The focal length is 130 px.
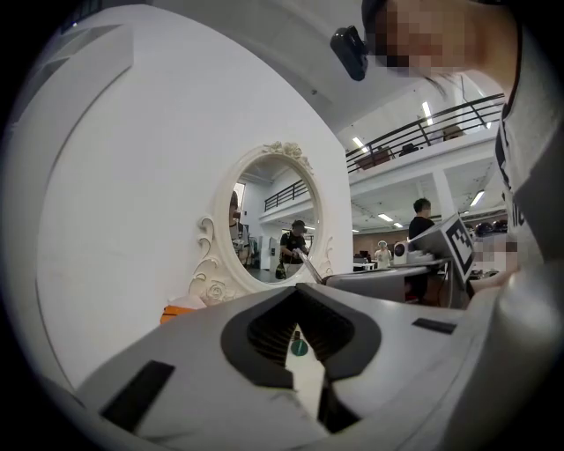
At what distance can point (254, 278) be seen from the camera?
0.449 metres

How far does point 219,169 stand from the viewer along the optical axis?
1.440 ft

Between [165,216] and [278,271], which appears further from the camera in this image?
[278,271]

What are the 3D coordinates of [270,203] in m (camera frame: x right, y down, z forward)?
(-0.065, -0.087, 0.585)

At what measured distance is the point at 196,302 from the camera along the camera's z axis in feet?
0.966

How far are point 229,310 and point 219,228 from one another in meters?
0.379

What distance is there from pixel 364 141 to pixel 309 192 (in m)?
4.201

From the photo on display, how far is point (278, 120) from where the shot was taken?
65.0 cm

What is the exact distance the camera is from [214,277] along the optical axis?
374 millimetres

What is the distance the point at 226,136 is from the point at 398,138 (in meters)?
4.414

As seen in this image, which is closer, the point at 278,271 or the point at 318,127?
the point at 278,271

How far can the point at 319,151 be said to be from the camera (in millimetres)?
856

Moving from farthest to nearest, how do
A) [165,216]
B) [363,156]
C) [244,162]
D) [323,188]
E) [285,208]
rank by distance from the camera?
[363,156], [323,188], [285,208], [244,162], [165,216]

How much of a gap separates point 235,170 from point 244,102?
438mm

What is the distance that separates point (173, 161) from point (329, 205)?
0.799m

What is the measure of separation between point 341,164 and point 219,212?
3.545 ft

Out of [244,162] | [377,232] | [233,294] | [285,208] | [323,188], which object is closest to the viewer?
[233,294]

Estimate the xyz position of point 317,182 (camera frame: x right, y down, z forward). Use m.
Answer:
(0.181, -0.227, 0.726)

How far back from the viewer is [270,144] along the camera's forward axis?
55.9 centimetres

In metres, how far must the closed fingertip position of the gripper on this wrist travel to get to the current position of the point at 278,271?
0.458

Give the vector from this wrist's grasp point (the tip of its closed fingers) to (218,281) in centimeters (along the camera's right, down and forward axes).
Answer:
(-22.1, 13.5, 26.8)

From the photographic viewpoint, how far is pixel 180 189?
357 mm

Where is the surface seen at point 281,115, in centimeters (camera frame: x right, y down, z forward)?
(-2.5, -64.5, 67.5)

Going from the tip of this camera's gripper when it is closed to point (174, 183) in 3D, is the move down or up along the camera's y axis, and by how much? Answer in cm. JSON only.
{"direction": "up", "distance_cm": 17.9}

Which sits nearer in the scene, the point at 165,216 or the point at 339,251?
the point at 165,216

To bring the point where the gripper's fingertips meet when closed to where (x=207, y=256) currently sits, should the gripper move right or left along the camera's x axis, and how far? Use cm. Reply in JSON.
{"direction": "left", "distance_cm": 25.4}

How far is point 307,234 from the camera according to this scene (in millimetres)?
683
